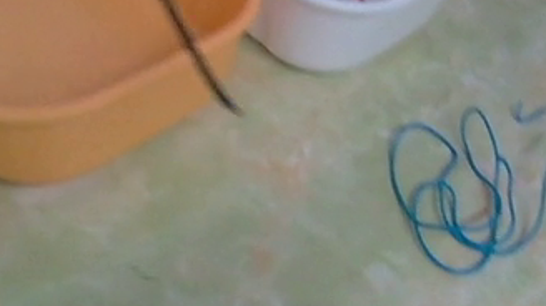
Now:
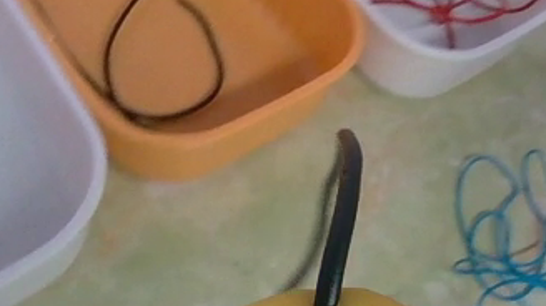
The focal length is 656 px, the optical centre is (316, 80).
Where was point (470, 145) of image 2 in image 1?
[399, 115]
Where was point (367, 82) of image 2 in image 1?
[275, 59]
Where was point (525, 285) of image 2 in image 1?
[480, 255]
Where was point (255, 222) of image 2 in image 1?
[156, 219]
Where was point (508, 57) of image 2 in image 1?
[429, 26]
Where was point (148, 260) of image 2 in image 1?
[22, 277]
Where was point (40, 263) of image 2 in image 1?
out of view
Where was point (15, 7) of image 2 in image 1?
out of view
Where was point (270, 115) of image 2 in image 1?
[155, 80]
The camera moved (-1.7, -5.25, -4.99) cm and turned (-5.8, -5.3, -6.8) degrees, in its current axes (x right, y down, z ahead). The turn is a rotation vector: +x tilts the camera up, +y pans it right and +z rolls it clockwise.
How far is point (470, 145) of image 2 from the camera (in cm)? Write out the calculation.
In image 1: (399, 115)
Lens distortion: small
Corrected for the turn = (399, 115) rotated by (5.8, 5.3, 6.8) degrees = (460, 62)
Disparity in y = 62 - 145 = -83 px
Pixels from centre = 62 - 80 = -18 px
Depth = (focal length × move down - pixels from centre × move ahead) / disparity = (656 × (-5.25) - (-18) × (-4.99)) / (-83) = (-3444 - 89.82) / (-83) = -3533.82 / (-83) = 42.6 cm
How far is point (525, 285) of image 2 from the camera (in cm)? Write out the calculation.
In image 1: (480, 255)
Lens distortion: small
Corrected for the turn = (480, 255) rotated by (5.8, 5.3, 6.8) degrees = (523, 211)
Disparity in y = 211 - 285 = -74 px
Pixels from centre = 211 - 80 = 131 px
Depth = (focal length × move down - pixels from centre × move ahead) / disparity = (656 × (-5.25) - 131 × (-4.99)) / (-74) = (-3444 - (-653.69)) / (-74) = -2790.31 / (-74) = 37.7 cm
